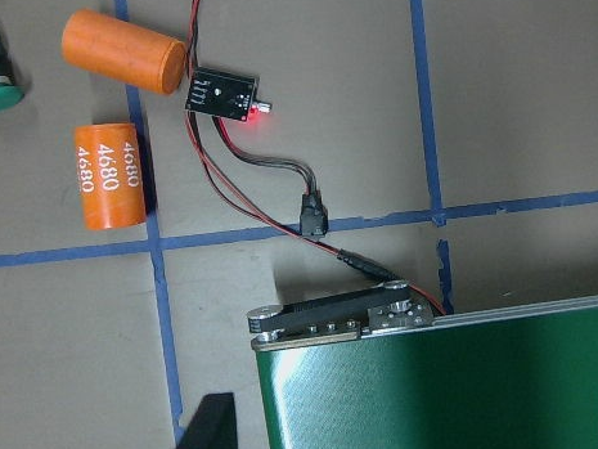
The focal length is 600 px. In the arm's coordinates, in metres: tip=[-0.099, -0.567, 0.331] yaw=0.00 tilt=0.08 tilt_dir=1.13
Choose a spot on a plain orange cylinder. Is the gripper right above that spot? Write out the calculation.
Plain orange cylinder: at (113, 48)
Spot straight below the gripper: (372, 240)
Error right in the image ≈ -0.190 m
Error up in the image ≈ 0.154 m
Image right, in the arm's axes = (cos(yaw), sin(yaw)) = (cos(0.00), sin(0.00)) = (1.000, 0.000)
Image up, in the arm's axes = (-sin(yaw), cos(yaw)) = (0.000, 1.000)
Move = error right × image right + error up × image up = -0.190 × (1.000, 0.000) + 0.154 × (0.000, 1.000) = (-0.190, 0.154) m
Target = tip + move = (-0.099, -0.567) + (-0.190, 0.154) = (-0.289, -0.413) m
Length of the move = √((-0.190)² + 0.154²) = 0.245 m
Lined up (within 0.02 m)? 0.245 ≥ 0.02, so no
